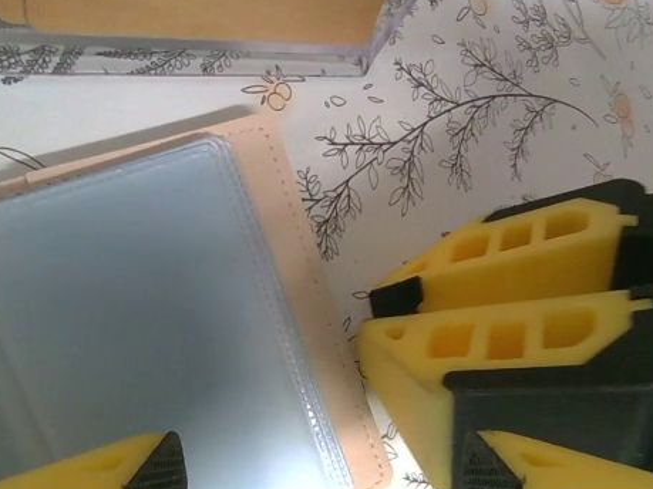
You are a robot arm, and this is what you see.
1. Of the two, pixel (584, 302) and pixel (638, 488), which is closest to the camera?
Pixel (638, 488), by the look of it.
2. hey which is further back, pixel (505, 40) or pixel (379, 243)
Pixel (505, 40) is deeper.
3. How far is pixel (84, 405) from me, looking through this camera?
Somewhere near 10.5 cm.
